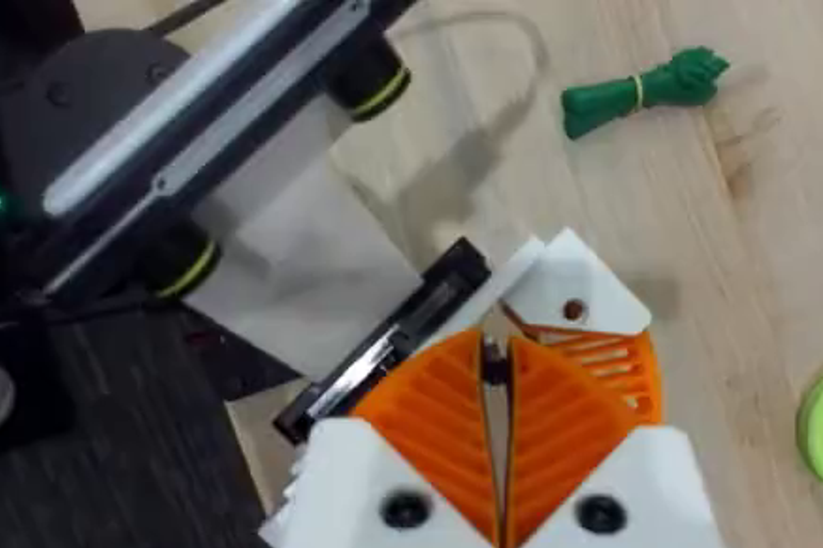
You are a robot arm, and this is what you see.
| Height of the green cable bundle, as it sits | 0.023 meters |
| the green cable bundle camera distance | 0.414 meters |
